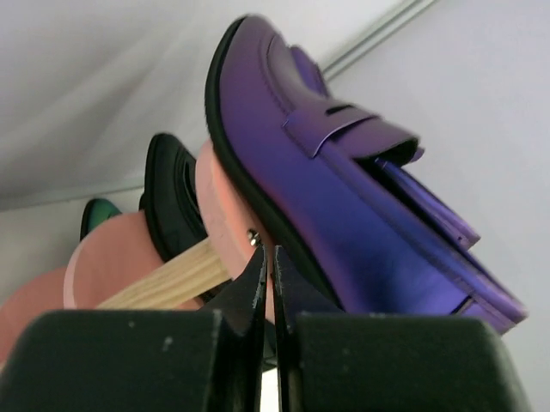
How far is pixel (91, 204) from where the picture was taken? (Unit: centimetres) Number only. 47.1
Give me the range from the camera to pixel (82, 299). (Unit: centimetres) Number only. 27.6
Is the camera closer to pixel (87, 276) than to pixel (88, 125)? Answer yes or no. yes
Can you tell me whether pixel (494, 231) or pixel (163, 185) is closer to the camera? pixel (163, 185)
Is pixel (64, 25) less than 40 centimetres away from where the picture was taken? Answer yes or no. yes
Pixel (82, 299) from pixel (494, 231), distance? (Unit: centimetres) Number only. 66.8
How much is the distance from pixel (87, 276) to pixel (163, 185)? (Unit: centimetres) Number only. 12.3
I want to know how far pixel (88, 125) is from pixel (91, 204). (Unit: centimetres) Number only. 12.2
